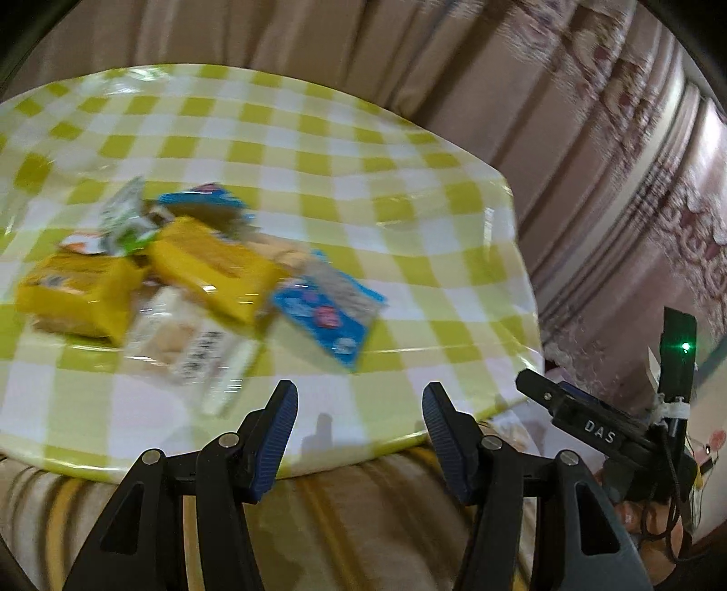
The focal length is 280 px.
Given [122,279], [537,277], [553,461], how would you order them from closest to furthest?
[553,461] → [122,279] → [537,277]

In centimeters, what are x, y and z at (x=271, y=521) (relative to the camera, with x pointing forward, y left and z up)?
(11.0, 4.6, -10.8)

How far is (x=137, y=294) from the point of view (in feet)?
0.497

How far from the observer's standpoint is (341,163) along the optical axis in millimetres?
424

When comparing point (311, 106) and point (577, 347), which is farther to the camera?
point (577, 347)

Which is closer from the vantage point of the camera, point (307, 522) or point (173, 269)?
point (307, 522)

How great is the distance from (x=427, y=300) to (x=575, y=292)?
1482mm

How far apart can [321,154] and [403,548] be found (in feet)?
1.663

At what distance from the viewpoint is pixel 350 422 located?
0.596 ft

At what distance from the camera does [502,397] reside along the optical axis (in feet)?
0.856

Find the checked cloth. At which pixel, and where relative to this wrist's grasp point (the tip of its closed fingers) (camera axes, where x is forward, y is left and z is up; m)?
(364, 182), offset (0.282, -0.008, 0.242)

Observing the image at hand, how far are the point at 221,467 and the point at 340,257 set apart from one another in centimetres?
26.6

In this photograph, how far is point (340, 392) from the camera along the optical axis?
0.195 meters

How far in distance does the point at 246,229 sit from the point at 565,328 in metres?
1.728

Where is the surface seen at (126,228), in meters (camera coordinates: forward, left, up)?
(0.151, 0.177, 0.064)

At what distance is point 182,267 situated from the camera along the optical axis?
16.6 centimetres

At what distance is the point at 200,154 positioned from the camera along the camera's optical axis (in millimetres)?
315

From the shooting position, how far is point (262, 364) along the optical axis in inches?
7.23
